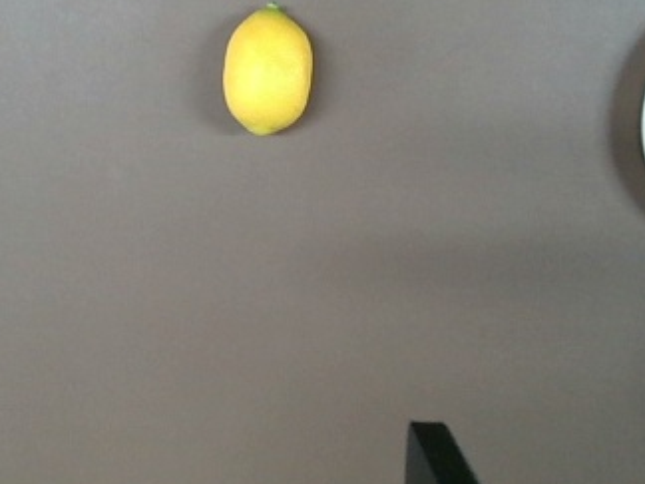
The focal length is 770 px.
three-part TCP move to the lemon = 3.7 centimeters to the right, then 11.1 centimeters up, then 37.6 centimeters forward
